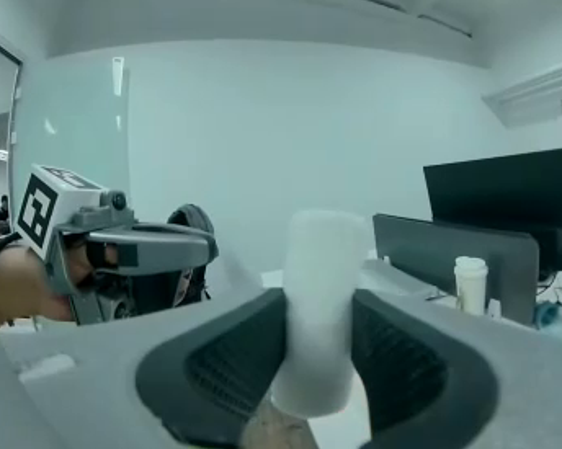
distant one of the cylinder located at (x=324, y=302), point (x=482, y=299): point (x=482, y=299)
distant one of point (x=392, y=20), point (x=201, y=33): point (x=392, y=20)
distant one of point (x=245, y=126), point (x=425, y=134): point (x=425, y=134)
